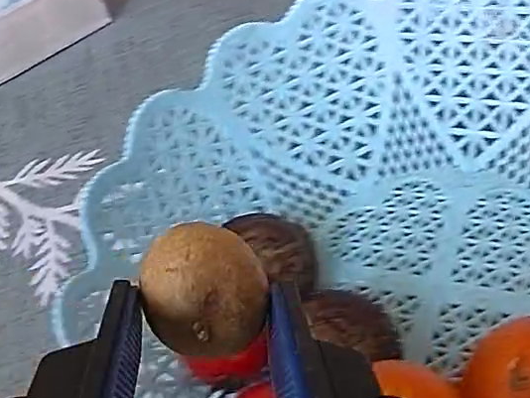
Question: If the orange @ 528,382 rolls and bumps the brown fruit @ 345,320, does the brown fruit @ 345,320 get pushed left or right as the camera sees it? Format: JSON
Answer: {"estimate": "left"}

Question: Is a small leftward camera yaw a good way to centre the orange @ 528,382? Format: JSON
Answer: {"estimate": "no"}

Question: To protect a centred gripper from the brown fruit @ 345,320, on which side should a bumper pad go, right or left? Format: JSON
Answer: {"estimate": "right"}

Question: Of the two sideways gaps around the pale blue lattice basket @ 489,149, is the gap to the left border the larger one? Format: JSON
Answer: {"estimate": "yes"}

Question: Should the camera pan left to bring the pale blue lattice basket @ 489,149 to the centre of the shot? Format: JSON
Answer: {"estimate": "no"}

